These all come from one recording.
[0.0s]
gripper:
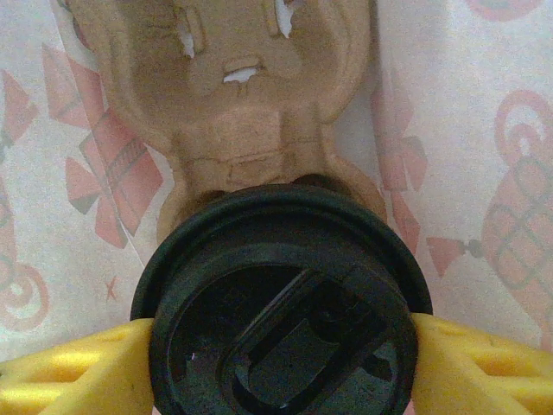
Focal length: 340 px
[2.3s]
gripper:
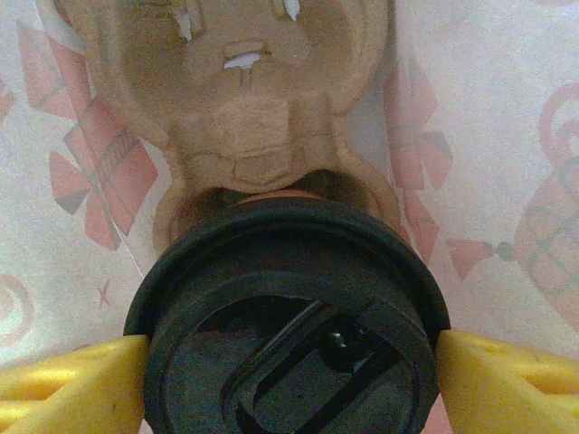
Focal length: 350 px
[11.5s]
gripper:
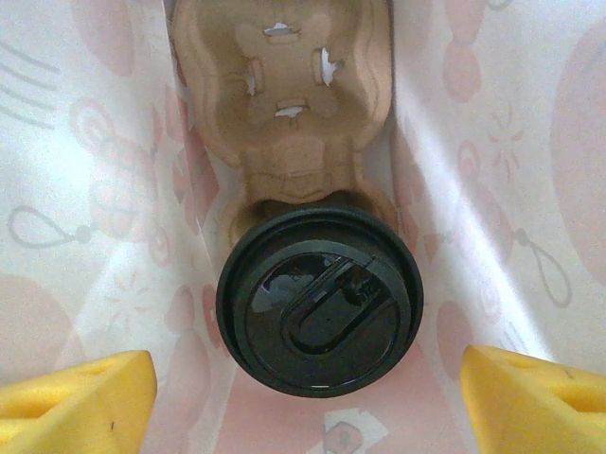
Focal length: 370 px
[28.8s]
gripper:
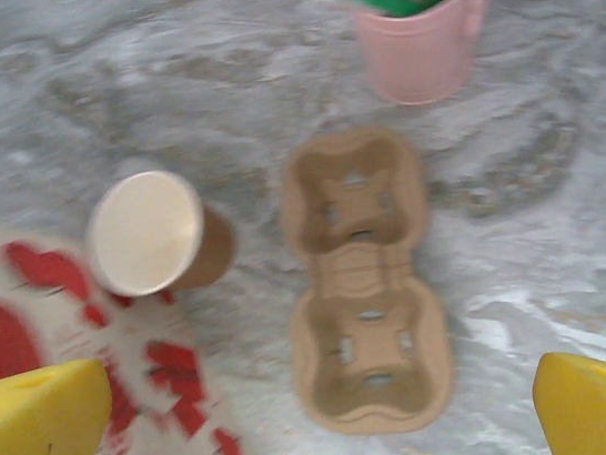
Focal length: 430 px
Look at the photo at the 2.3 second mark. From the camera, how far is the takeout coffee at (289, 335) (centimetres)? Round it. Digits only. 8
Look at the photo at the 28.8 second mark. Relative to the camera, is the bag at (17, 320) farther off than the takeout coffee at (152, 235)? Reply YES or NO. NO.
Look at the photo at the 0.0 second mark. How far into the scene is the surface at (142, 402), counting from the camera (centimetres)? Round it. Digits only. 8
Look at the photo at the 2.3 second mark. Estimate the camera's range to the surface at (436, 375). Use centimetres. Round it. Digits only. 8
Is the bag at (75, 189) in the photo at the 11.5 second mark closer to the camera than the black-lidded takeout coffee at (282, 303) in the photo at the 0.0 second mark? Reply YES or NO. NO.
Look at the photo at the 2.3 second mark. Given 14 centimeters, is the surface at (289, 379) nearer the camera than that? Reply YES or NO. YES.
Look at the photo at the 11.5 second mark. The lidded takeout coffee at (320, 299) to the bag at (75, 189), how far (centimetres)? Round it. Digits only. 9
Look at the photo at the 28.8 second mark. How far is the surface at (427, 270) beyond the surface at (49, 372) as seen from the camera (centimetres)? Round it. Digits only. 24
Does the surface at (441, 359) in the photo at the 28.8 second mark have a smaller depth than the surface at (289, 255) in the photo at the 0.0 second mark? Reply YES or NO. NO.
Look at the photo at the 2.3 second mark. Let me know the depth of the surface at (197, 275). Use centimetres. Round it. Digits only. 8
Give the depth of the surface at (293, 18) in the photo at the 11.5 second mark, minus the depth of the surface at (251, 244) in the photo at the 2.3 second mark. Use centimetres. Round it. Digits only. 12
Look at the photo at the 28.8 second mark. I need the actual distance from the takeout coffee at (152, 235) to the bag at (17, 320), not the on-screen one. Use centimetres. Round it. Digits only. 15
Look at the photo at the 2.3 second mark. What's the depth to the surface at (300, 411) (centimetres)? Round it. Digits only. 9
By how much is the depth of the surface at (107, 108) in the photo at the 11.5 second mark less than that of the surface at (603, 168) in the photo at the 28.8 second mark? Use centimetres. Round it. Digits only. 19
